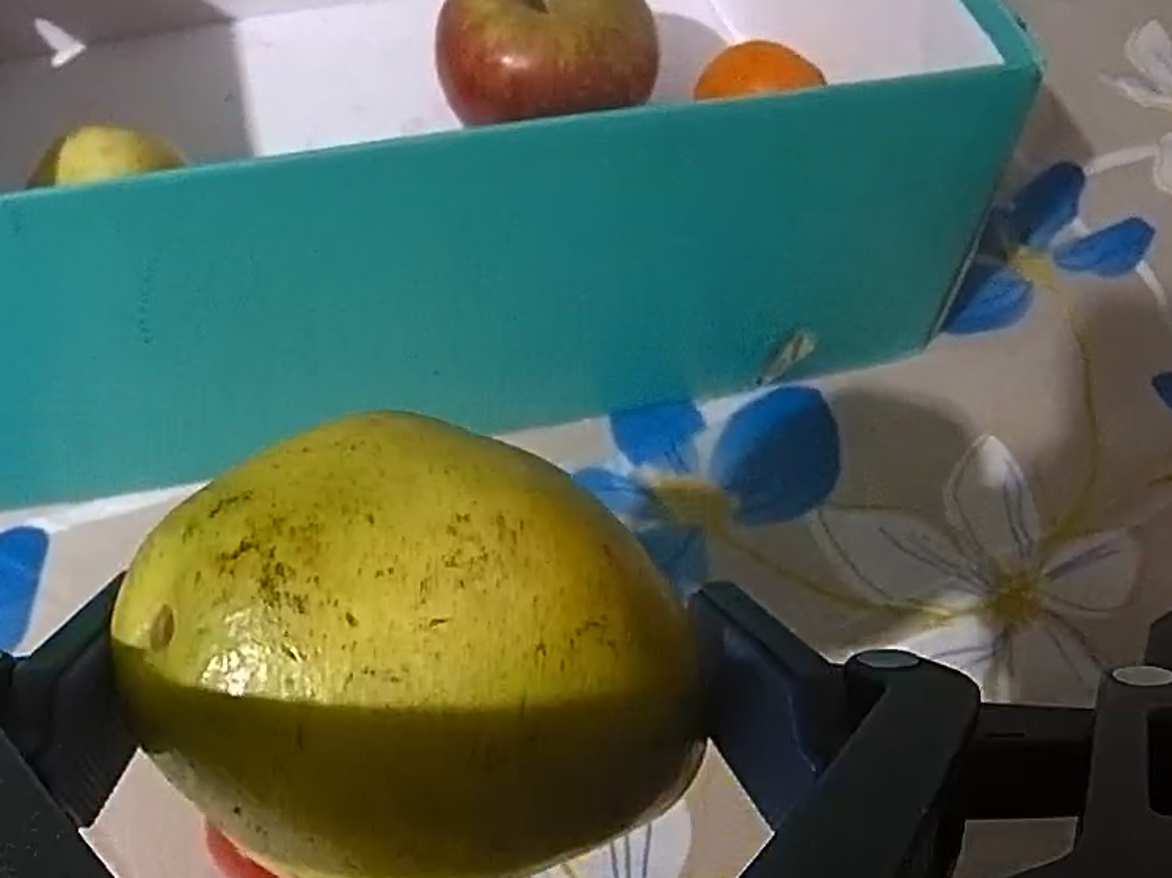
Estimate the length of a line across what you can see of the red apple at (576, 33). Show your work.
Actual size ~ 7.0 cm
Opposite edges: (435, 51), (658, 24)
Size in the image = sqrt((658 - 435)**2 + (51 - 24)**2) = 225 px
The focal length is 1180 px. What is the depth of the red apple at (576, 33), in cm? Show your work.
Depth = focal length * actual size / size in the image = 1180 * 7.0 / 225 = 36.7 cm
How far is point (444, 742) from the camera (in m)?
0.10
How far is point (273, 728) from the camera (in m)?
0.10
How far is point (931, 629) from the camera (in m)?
0.27
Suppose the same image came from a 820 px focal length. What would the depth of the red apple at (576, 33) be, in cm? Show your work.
Depth = focal length * actual size / size in the image = 820 * 7.0 / 225 = 25.5 cm
